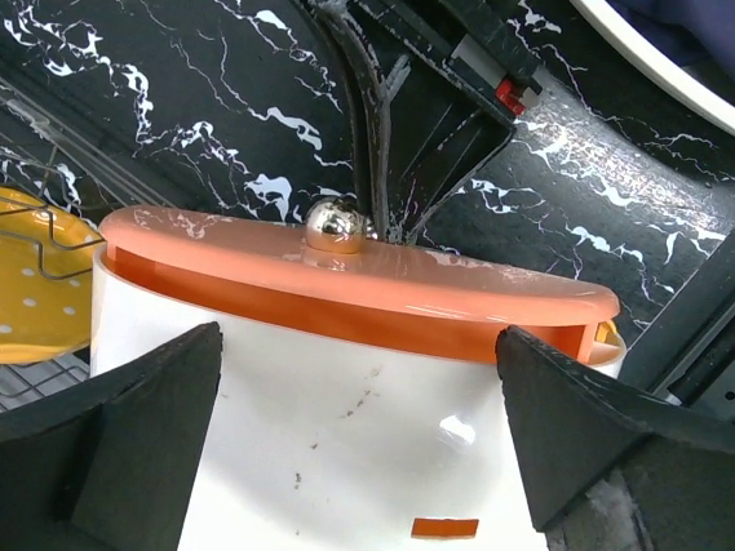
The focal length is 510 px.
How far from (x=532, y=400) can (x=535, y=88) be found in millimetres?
140

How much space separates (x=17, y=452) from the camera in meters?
0.063

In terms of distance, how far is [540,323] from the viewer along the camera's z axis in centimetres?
16.0

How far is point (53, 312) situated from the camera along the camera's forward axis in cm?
35.1

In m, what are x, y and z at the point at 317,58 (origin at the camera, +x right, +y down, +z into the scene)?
(-0.038, -0.165, 0.382)

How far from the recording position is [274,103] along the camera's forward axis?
1.290ft

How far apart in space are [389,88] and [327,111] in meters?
0.211

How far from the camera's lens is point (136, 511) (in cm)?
9.4

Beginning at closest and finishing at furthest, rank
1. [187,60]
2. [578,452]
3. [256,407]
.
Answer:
[578,452], [256,407], [187,60]

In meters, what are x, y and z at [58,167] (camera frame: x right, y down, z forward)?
(-0.272, -0.096, 0.438)

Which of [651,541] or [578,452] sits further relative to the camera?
[578,452]

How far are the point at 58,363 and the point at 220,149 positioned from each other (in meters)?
0.255

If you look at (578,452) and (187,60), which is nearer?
(578,452)

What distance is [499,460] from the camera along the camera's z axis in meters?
0.161

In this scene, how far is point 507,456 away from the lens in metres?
0.161

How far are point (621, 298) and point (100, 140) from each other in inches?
17.27

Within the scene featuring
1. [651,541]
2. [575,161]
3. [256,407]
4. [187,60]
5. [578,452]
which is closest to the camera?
[651,541]

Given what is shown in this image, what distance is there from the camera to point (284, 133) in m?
0.395

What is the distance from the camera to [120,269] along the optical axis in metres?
0.179

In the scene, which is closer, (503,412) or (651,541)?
(651,541)

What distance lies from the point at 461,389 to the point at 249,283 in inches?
2.85

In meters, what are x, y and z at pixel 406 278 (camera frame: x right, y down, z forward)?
(0.012, 0.001, 0.159)

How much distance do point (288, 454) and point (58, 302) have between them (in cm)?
29.0
